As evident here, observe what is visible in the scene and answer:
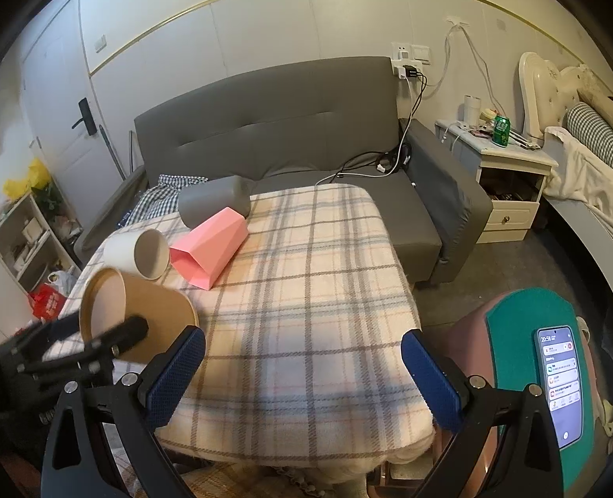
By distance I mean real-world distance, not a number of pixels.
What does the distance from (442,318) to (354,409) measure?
0.690 meters

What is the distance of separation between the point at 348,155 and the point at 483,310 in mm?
781

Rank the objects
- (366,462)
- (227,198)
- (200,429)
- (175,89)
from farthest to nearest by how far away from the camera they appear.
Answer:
(175,89)
(227,198)
(200,429)
(366,462)

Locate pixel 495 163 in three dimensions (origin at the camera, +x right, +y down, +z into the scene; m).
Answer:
(0.660, -0.307, 0.617)

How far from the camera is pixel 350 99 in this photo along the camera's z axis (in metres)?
0.762

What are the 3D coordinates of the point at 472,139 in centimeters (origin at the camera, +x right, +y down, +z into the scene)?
(59.0, -39.7, 64.9)

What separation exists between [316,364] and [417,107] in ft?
3.509

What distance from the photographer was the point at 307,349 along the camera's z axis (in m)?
0.200

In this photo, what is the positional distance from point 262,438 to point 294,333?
10.1 cm

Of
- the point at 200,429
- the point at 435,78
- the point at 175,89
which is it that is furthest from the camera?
the point at 175,89

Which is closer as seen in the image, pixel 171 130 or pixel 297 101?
pixel 297 101

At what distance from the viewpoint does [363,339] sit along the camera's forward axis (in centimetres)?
19.8

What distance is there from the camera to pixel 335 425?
14.6cm

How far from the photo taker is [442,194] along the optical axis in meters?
0.569

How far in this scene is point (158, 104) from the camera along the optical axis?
33.13 inches

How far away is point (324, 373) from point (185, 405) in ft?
0.432

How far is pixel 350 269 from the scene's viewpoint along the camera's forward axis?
0.262m

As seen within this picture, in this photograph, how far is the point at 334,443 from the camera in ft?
0.442

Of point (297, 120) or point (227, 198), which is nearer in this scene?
point (227, 198)

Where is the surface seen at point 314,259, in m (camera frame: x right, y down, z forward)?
(0.009, 0.013, 0.281)

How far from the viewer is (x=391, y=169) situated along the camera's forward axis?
2.710 feet

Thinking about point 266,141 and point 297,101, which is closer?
point 297,101

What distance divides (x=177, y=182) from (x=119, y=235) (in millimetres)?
762
